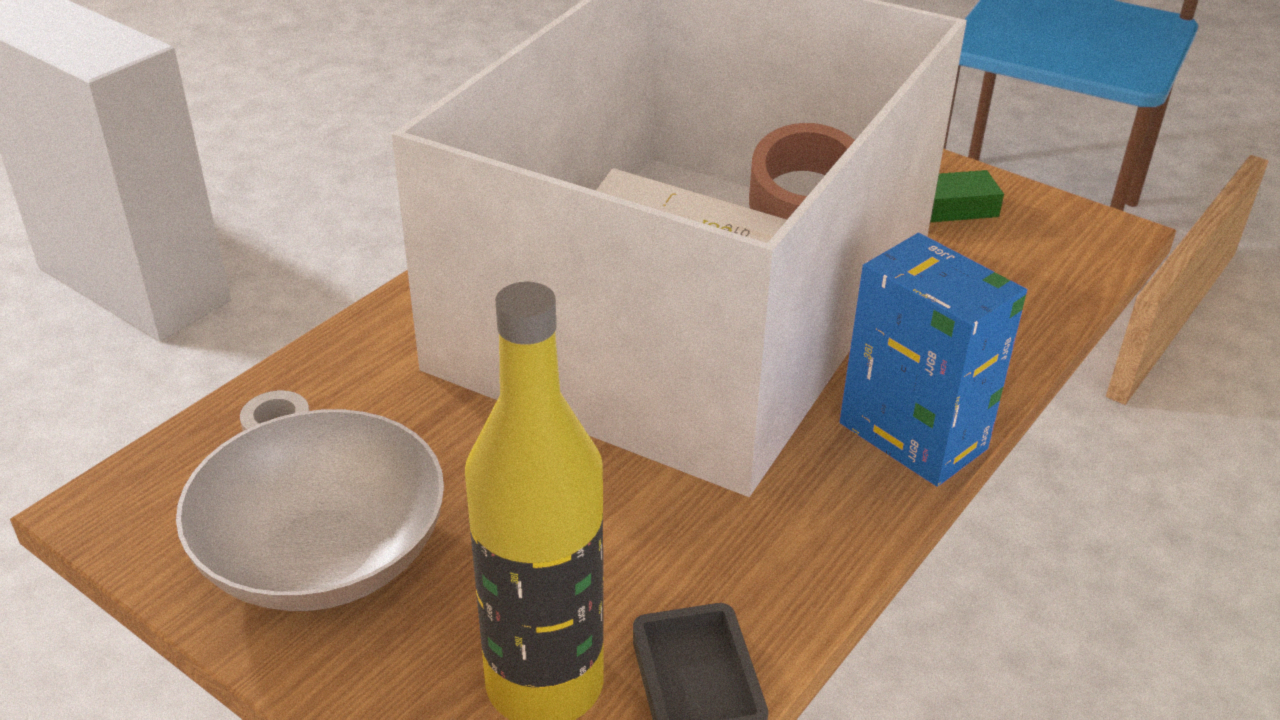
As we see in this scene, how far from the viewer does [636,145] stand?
1.300 m

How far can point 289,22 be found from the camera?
374.1 cm

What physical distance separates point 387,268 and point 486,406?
1816mm

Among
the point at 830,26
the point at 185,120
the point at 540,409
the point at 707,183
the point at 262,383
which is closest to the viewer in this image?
the point at 540,409

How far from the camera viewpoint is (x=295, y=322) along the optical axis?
2.644 metres

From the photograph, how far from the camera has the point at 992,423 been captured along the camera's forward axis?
0.994 meters

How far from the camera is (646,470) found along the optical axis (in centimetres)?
99.0

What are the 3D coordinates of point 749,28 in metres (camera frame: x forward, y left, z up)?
(1.205, -0.101, 0.306)

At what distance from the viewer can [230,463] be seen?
36.64 inches

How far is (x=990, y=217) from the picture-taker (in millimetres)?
1272

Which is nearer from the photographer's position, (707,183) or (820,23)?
(820,23)

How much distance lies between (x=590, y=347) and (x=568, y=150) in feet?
0.918

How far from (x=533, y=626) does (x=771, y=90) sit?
65.6cm

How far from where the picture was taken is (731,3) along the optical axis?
3.935ft

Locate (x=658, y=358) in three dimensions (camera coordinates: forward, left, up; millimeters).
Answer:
(935, -13, 1)

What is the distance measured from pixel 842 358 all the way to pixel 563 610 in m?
0.432

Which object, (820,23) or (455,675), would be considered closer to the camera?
(455,675)
